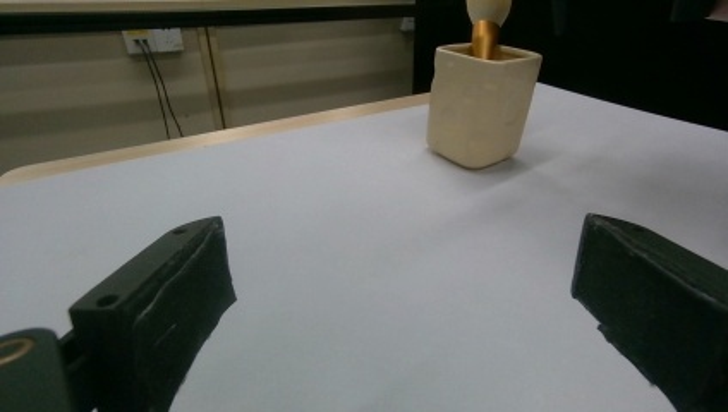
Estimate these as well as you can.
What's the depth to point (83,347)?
0.058 meters
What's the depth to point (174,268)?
0.069 meters
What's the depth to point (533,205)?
0.332 meters
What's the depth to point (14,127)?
1.123 meters
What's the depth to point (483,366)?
0.195 meters
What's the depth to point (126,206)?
0.310 meters
